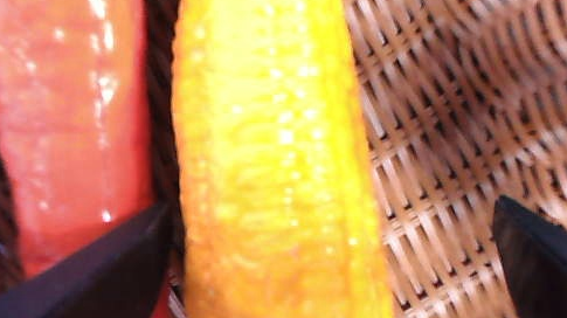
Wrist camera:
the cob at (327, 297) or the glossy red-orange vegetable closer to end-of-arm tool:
cob
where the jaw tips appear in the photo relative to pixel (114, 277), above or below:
above
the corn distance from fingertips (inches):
1
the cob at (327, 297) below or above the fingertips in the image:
below
